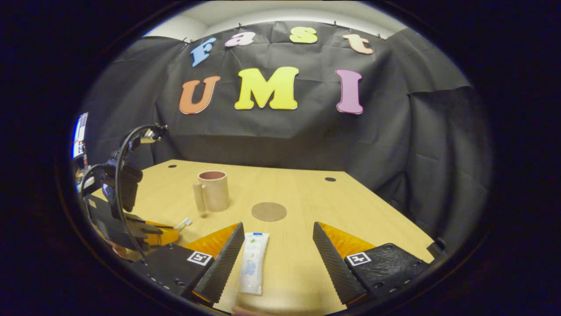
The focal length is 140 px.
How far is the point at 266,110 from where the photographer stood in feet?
2.399

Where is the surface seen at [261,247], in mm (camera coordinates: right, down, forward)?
(-38, 172, 202)

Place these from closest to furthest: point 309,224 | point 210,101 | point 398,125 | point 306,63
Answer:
point 309,224
point 398,125
point 306,63
point 210,101

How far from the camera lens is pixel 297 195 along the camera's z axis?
455 mm

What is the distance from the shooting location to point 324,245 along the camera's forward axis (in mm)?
98

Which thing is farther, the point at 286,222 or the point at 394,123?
the point at 394,123

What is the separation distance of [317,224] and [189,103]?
42.66 inches

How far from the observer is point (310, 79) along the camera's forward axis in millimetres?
668

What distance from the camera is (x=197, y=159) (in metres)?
0.808

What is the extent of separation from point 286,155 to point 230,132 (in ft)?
1.177

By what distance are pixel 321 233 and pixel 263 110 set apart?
0.753 meters

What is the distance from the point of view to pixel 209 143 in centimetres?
77.7

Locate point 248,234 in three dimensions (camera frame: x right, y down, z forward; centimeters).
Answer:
(-7.0, 16.8, 24.4)

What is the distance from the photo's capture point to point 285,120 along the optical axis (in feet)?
2.393

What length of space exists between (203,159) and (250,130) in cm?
37.8

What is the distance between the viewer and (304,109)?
0.705 meters

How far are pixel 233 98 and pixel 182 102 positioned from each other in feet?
1.503

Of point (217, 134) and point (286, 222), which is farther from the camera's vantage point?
point (217, 134)

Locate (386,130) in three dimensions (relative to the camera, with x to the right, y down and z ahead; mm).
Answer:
(597, -206, 624)

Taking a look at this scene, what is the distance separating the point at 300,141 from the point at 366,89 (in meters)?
0.538

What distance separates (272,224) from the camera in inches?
11.73

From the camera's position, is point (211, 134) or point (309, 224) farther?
point (211, 134)

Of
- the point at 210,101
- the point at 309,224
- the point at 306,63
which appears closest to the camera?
the point at 309,224
